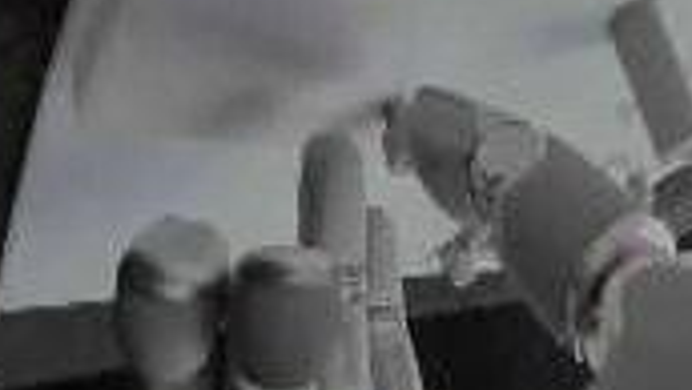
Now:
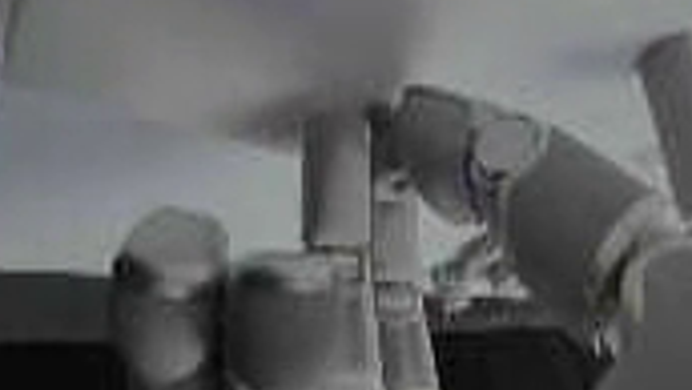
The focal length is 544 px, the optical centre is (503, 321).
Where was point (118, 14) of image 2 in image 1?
[171, 54]
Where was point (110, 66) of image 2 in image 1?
[161, 100]
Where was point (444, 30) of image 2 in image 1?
[443, 34]
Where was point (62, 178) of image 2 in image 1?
[103, 210]
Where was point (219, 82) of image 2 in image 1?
[253, 101]
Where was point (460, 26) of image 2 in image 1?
[454, 23]
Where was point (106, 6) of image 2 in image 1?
[161, 49]
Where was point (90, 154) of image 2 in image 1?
[130, 183]
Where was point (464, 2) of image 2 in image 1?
[456, 3]
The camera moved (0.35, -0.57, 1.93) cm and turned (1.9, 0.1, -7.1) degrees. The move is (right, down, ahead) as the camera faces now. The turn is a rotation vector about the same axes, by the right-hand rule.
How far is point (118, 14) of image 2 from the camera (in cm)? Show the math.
Match in image 1: (171, 54)
Lens distortion: too large to triangulate
Depth by eye ≈ 6.7 cm
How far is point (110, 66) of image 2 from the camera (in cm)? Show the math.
Match in image 1: (161, 100)
Lens distortion: too large to triangulate
Depth by eye ≈ 7.5 cm
